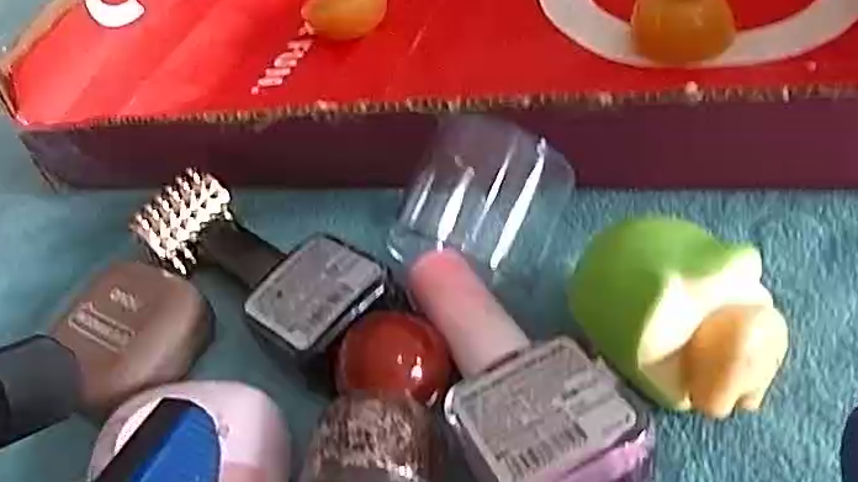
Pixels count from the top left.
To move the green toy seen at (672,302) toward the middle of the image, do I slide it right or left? Left
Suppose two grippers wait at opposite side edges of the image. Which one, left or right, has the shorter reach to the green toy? Right
